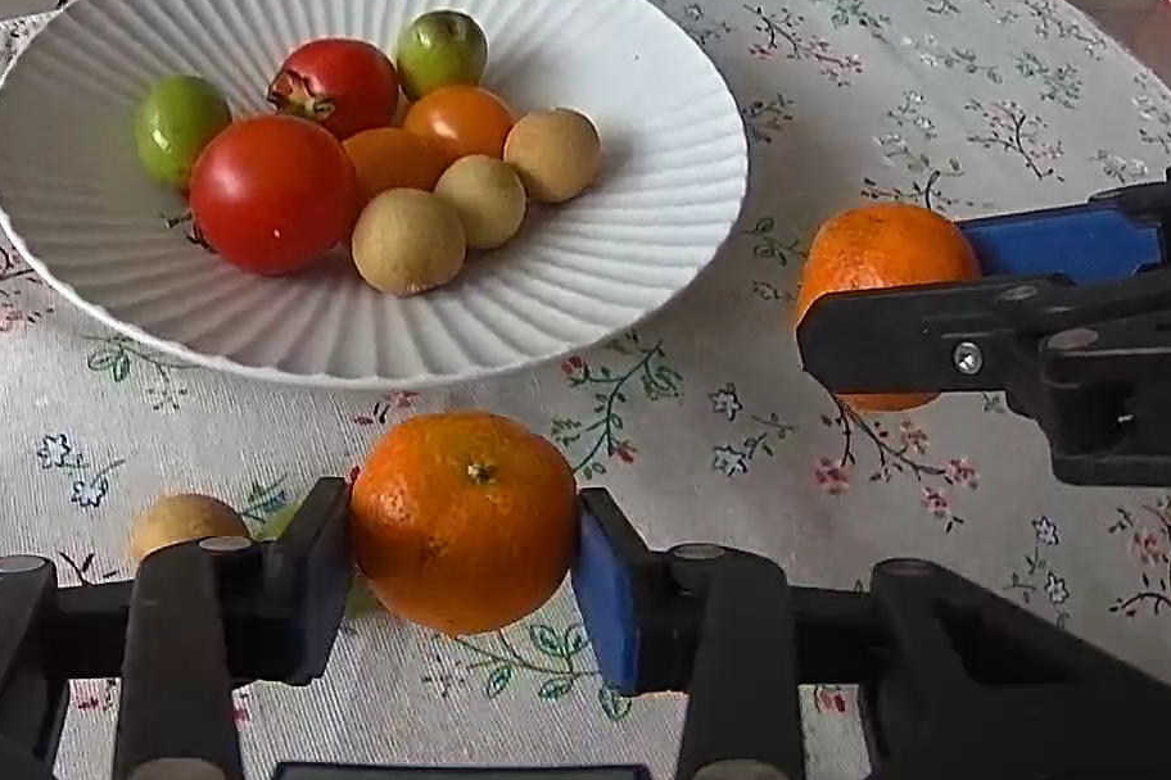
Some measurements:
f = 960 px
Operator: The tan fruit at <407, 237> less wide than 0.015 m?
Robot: no
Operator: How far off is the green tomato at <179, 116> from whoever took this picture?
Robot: 0.240 m
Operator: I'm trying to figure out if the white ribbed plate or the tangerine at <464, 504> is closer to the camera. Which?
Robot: the tangerine
